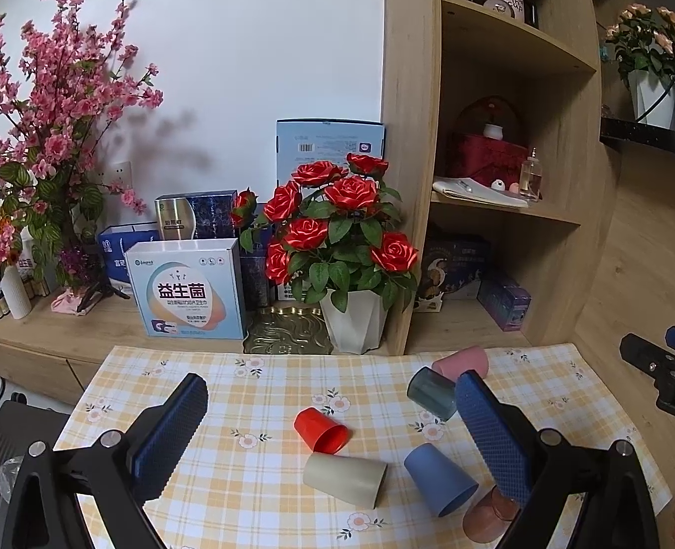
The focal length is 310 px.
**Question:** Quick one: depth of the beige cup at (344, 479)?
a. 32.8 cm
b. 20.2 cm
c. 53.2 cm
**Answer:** a

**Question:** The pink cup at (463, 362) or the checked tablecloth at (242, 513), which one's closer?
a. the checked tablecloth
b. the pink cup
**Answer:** a

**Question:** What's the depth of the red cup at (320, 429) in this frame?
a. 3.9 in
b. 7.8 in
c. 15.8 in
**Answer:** c

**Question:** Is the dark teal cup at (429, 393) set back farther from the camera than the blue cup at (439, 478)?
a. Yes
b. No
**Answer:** a

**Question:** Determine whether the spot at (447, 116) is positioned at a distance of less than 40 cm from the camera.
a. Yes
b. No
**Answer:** b

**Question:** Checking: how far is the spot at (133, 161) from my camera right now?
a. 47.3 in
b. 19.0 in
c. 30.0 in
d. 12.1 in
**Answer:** c

